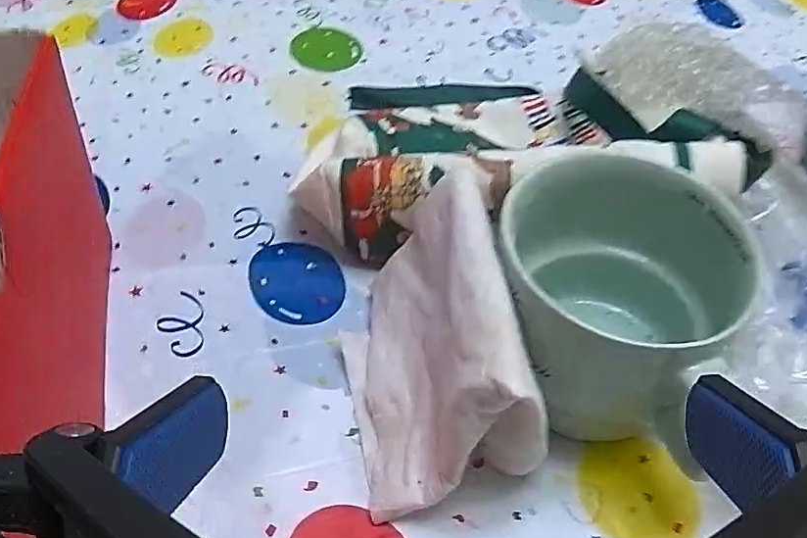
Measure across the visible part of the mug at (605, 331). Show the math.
Actual span ≈ 9.9 cm
Edge pixels: (571, 437), (660, 166)
Span in the image = √((660 - 571)² + (437 - 166)²) = 285 px
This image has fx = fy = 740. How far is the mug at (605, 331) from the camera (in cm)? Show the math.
Depth = focal length × actual span / span in the image = 740 × 9.9 / 285 = 25.7 cm
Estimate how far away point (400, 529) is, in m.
0.221
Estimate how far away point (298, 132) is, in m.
0.362
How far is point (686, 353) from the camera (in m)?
0.196
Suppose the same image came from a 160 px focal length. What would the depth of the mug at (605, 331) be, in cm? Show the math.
Depth = focal length × actual span / span in the image = 160 × 9.9 / 285 = 5.6 cm
